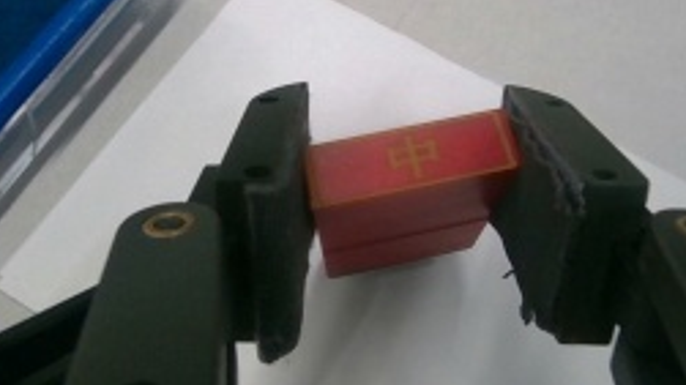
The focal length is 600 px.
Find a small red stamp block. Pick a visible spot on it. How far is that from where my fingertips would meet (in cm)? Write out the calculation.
Where the fingertips would meet: at (389, 165), depth ~ 10.8 cm
Small red stamp block: at (411, 189), depth ~ 9.8 cm
Ahead = object depth - fingertip depth = 9.8 - 10.8 = -1.0 cm
Right of the fingertips ~ 0.3 cm
Down from the fingertips ~ 0.4 cm
Straight-line distance = sqrt(ahead**2 + right**2 + down**2) = sqrt((-1.0)**2 + 0.3**2 + 0.4**2) = 1.1 cm
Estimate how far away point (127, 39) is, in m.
0.15
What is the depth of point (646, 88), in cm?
15.9
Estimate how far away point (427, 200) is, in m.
0.10
